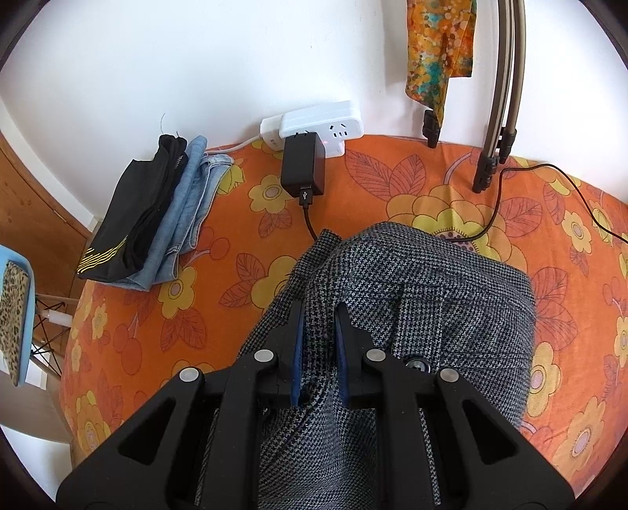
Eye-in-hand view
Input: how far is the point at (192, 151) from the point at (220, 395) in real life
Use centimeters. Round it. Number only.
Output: 34
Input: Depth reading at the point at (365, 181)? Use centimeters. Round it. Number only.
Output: 27
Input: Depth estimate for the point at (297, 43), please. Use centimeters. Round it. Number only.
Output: 21
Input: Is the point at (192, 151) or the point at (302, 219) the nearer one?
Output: point at (302, 219)
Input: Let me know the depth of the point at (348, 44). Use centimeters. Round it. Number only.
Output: 20
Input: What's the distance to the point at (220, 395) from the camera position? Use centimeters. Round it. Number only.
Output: 7
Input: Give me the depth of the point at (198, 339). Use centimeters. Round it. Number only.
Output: 22
